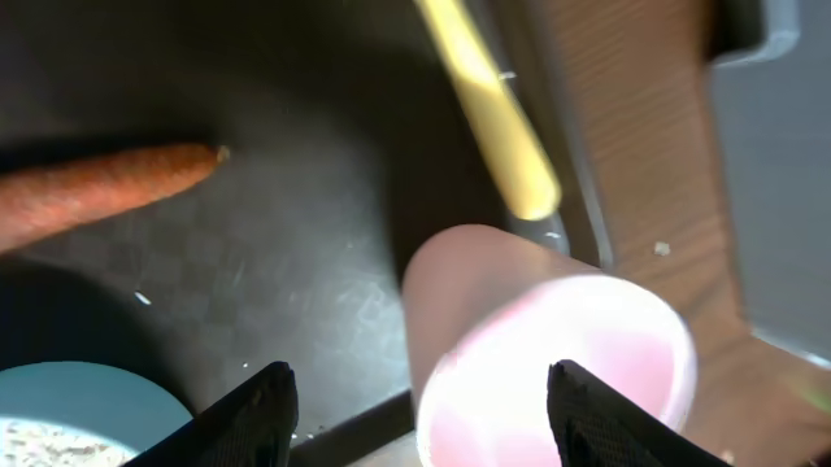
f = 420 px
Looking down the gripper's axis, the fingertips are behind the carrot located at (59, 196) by 5.5 cm.
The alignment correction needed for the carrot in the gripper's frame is 11.5 cm to the left and 2.4 cm up.
